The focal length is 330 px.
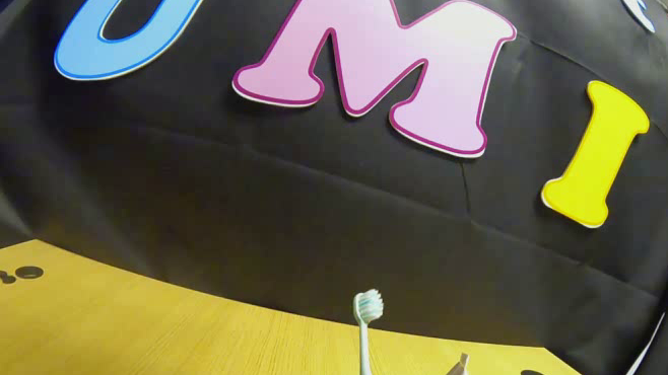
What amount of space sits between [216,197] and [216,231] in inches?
2.26

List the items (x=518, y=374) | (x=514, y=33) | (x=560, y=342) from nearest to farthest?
(x=518, y=374), (x=514, y=33), (x=560, y=342)

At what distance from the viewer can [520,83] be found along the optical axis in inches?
17.01

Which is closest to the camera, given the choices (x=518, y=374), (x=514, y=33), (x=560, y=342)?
(x=518, y=374)

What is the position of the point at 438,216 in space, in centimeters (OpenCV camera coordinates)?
(14.9, 4.4, 44.8)

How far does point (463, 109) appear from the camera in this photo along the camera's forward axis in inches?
16.93

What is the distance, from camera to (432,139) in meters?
0.432

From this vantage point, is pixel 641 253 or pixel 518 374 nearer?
pixel 518 374

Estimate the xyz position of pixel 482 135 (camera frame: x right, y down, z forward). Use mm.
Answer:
(210, -95, 434)

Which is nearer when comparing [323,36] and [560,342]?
[323,36]

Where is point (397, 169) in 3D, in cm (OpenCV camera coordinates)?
(8.6, -2.9, 44.0)

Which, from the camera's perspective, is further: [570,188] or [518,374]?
[570,188]

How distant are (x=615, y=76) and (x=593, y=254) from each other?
0.427 meters

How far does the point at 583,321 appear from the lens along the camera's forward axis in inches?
18.62

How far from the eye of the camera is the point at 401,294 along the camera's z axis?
0.467 m

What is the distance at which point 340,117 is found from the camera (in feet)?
1.408

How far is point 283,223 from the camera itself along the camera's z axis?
1.473 feet

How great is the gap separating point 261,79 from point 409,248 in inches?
13.53

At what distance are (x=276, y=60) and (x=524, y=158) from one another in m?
0.394

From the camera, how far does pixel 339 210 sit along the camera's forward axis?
447 mm

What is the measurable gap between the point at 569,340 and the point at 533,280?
23.2cm

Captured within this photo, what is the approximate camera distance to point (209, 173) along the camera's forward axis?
0.435 m

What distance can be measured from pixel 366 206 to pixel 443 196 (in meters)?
0.110
